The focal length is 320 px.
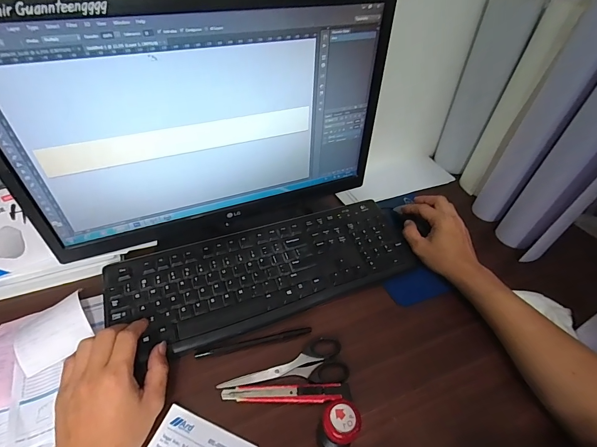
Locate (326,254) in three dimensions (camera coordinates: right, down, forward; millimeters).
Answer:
(43, 47, 495)

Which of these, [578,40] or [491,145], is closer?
[578,40]

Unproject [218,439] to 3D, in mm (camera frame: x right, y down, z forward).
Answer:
(-85, 229, 343)

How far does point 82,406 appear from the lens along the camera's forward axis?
301 millimetres

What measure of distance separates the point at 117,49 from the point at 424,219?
0.454 m

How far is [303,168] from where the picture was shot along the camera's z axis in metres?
0.472

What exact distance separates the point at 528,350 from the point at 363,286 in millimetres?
210

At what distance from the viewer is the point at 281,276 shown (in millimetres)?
464

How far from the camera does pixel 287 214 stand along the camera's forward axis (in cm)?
59.6

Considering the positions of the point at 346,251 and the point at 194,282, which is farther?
the point at 346,251

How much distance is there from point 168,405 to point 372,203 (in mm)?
422

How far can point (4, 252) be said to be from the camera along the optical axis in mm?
397

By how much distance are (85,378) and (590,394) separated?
514 mm

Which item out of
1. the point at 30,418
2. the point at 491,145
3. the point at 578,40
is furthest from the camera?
the point at 491,145

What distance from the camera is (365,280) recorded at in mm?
480

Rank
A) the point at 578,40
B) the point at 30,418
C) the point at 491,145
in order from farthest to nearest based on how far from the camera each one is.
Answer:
the point at 491,145
the point at 578,40
the point at 30,418

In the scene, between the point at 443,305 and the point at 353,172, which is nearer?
the point at 443,305

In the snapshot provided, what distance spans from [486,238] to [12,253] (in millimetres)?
742

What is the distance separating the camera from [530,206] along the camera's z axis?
51.7cm

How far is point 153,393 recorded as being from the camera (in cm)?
33.8

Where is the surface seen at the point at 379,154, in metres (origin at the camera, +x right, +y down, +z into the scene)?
(0.211, -0.179, 0.839)

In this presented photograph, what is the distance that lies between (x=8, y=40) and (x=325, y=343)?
0.433 m

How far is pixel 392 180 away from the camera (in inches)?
33.16
